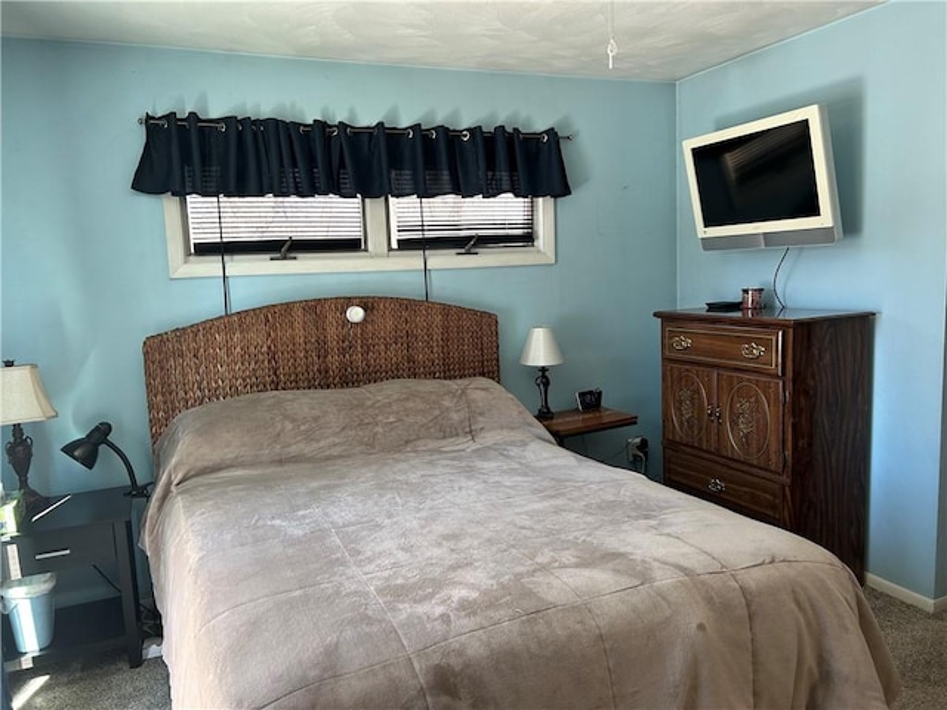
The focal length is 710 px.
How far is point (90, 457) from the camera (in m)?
2.709
